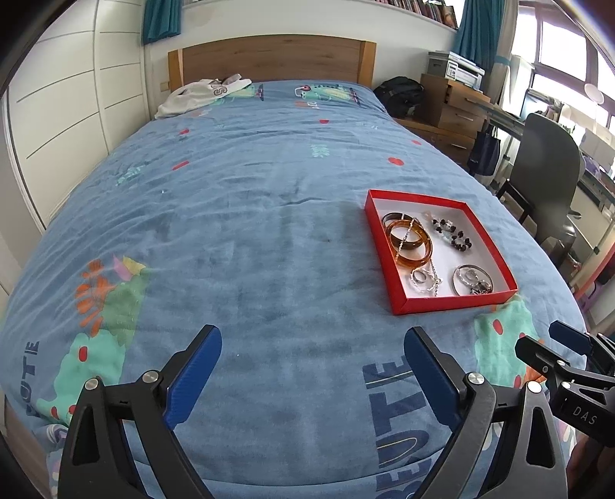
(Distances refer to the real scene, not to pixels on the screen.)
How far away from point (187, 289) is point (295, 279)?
13.6 centimetres

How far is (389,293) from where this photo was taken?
0.871 ft

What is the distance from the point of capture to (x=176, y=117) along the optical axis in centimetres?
91.5

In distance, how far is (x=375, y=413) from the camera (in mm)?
183

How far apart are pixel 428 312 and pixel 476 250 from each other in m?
0.181

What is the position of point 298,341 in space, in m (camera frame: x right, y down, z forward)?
(-0.014, 0.080, 0.228)

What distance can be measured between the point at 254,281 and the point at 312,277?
7.0 centimetres

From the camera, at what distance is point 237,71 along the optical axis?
4.019 feet

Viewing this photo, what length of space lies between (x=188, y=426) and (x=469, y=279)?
396mm

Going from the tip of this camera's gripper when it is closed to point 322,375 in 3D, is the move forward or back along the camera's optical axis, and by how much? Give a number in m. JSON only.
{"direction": "forward", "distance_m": 0.075}

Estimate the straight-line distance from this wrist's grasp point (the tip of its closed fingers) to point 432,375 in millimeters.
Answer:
72

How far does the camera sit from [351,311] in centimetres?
25.2

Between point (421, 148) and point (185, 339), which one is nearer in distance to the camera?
point (185, 339)

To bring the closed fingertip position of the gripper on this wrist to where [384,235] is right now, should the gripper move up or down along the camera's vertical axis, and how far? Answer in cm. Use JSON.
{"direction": "up", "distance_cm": 6.7}

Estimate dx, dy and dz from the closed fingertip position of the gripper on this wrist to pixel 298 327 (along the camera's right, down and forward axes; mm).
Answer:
(-14, 34, 108)

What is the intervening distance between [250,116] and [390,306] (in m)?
0.908

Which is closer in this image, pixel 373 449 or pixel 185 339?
pixel 373 449

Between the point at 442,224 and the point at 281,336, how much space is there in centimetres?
33.0

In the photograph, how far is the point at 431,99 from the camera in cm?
133.4

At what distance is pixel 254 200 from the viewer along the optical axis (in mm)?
379

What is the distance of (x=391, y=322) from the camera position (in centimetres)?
24.6

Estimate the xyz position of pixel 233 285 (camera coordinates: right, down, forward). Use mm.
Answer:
(-94, 28, 271)

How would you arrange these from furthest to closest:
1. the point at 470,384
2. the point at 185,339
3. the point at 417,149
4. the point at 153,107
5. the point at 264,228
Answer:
1. the point at 153,107
2. the point at 417,149
3. the point at 264,228
4. the point at 185,339
5. the point at 470,384

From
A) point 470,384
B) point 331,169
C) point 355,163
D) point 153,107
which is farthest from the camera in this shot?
point 153,107

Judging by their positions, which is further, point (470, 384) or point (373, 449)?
point (373, 449)

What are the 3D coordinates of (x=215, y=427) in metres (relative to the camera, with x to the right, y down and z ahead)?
(-0.088, 0.150, 0.162)

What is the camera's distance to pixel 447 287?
0.286 metres
